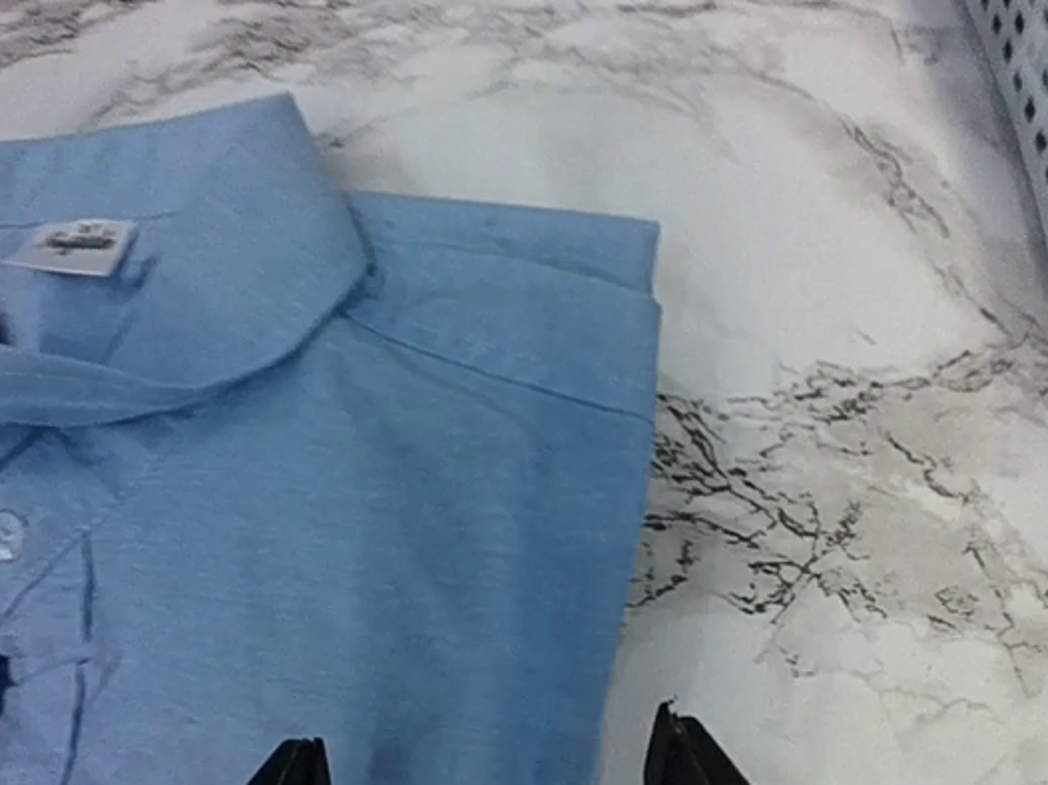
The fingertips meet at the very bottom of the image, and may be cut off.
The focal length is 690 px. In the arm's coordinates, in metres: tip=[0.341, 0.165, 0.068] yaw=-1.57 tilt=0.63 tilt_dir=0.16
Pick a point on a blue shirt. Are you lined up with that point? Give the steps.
Blue shirt: pixel (287, 479)
Where the gripper would land if it went straight down: (489, 717)
Offset right in the image ≈ -0.039 m
Offset up in the image ≈ 0.048 m
Image right, in the arm's axes = (cos(yaw), sin(yaw)) = (cos(-1.57), sin(-1.57)) = (0.001, -1.000)
Image up, in the arm's axes = (-sin(yaw), cos(yaw)) = (1.000, 0.001)
Move = offset right * image right + offset up * image up = -0.039 * (0.001, -1.000) + 0.048 * (1.000, 0.001) = (0.048, 0.039) m
Goal = tip + move = (0.341, 0.165) + (0.048, 0.039) = (0.389, 0.204) m
Length of the move = sqrt(0.048^2 + 0.039^2) = 0.062 m
Lined up (within 0.02 m)? 0.062 >= 0.02, so no
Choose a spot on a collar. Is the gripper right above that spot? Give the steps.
Collar: pixel (262, 252)
Where the gripper would land if it went straight down: (489, 717)
Offset right in the image ≈ -0.046 m
Offset up in the image ≈ 0.096 m
Image right, in the arm's axes = (cos(yaw), sin(yaw)) = (cos(-1.57), sin(-1.57)) = (0.001, -1.000)
Image up, in the arm's axes = (-sin(yaw), cos(yaw)) = (1.000, 0.001)
Move = offset right * image right + offset up * image up = -0.046 * (0.001, -1.000) + 0.096 * (1.000, 0.001) = (0.096, 0.046) m
Goal = tip + move = (0.341, 0.165) + (0.096, 0.046) = (0.437, 0.211) m
Length of the move = sqrt(0.096^2 + 0.046^2) = 0.106 m
Lined up (within 0.02 m)? 0.106 >= 0.02, so no
